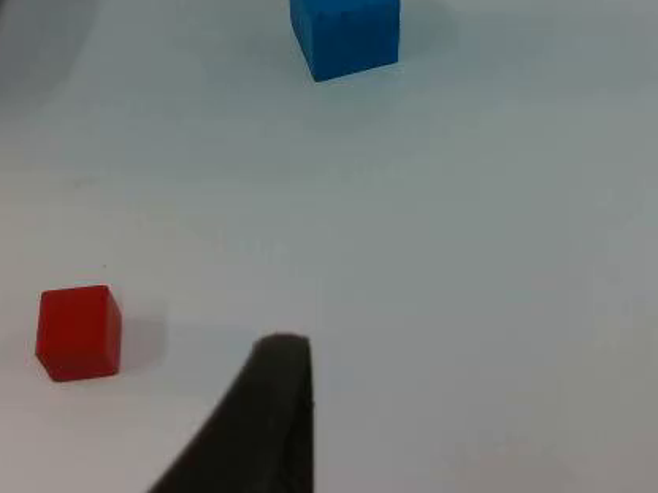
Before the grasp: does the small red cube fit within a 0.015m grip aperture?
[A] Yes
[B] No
B

